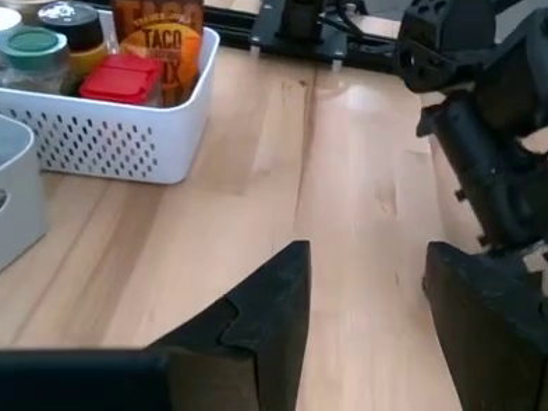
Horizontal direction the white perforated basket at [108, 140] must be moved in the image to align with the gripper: right.
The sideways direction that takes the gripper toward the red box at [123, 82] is left.
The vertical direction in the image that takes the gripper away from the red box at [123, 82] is down.
